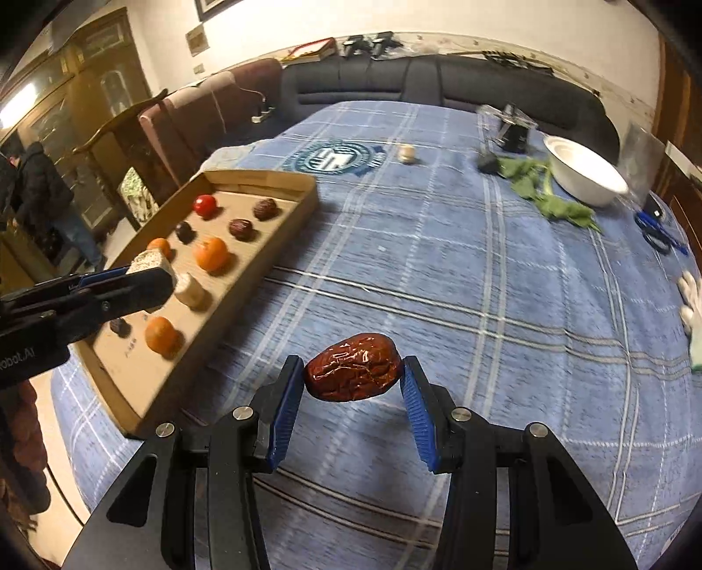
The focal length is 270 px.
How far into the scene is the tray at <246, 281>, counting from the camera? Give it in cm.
21.1 centimetres
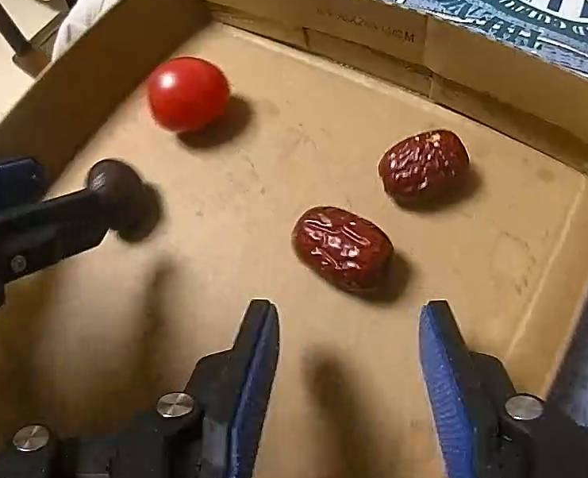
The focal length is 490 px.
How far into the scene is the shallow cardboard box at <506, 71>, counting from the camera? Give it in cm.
13.7 centimetres
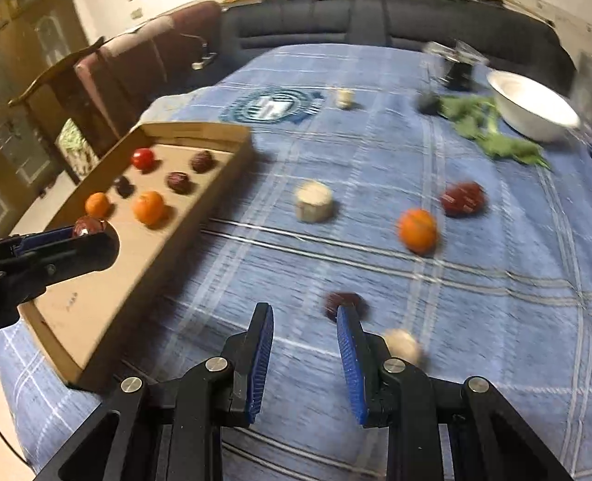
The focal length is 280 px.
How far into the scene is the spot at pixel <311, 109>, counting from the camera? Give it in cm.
36.4 centimetres
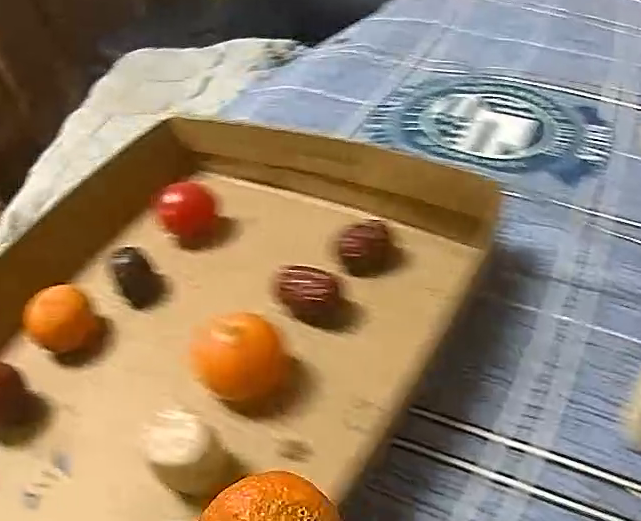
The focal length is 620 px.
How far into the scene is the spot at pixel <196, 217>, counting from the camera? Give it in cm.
29.9 centimetres
